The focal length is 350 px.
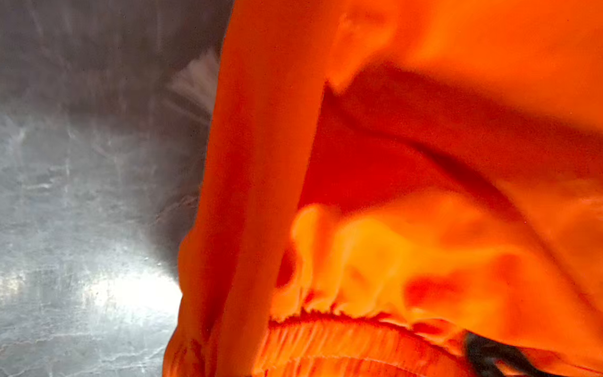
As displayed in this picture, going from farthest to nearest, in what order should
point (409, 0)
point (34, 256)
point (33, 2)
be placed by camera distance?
point (409, 0) > point (34, 256) > point (33, 2)

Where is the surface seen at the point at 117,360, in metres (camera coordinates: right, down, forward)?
(-0.088, 0.077, 0.153)

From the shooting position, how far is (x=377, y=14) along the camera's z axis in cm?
15.0

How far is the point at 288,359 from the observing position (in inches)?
5.72

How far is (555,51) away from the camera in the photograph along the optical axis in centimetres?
16.6

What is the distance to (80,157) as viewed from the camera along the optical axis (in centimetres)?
12.0

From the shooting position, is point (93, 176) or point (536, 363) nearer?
point (93, 176)

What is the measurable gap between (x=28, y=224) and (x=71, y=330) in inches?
2.00

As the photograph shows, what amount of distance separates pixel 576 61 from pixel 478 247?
77 millimetres

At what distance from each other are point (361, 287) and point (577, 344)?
0.302 ft

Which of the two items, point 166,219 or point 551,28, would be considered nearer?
point 166,219

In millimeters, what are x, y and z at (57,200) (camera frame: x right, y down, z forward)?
(-96, 5, 121)

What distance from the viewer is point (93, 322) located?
0.466 ft

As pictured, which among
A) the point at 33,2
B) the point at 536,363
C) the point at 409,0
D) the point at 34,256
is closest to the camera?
the point at 33,2

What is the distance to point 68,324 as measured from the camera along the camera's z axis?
137mm

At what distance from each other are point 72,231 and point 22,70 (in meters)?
0.060

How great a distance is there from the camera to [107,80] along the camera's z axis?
0.117 meters

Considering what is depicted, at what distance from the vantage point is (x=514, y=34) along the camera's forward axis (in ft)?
0.531

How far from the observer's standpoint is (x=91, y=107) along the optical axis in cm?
11.7

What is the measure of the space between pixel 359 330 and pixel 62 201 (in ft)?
0.438

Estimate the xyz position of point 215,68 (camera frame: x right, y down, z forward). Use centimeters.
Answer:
(-3.4, -4.4, 13.4)

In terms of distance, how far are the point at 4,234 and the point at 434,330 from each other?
0.187 meters
